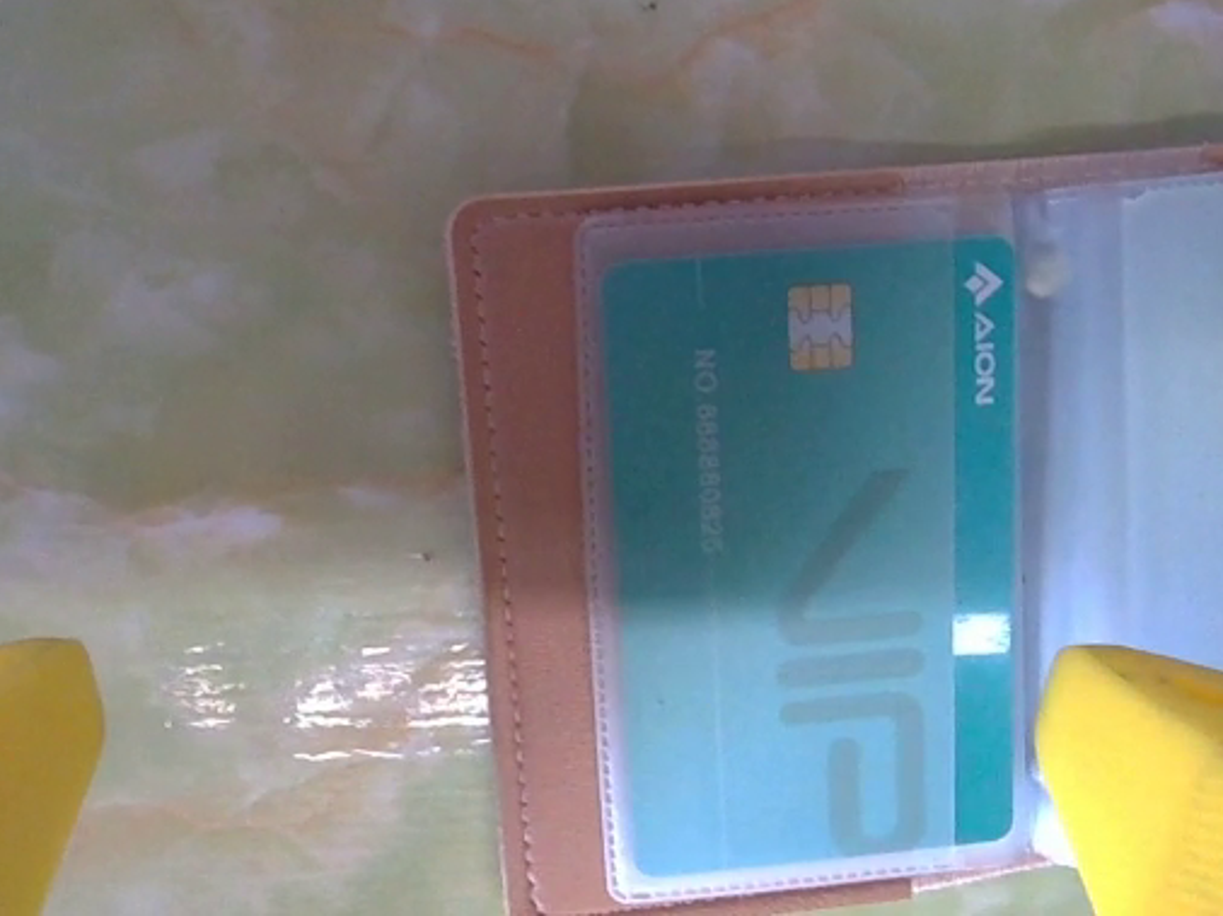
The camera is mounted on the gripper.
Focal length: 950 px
Is the width of the teal card smaller than 7 cm? Answer in JSON.
Answer:
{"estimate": true}
Please state whether the card holder at x=1105, y=293 is down or up from the teal card in the image frame. Answer in JSON.
Answer:
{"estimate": "up"}
To bring the card holder at x=1105, y=293 to the teal card, is the motion to the right or to the left in the image? Answer in JSON.
Answer:
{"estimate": "left"}
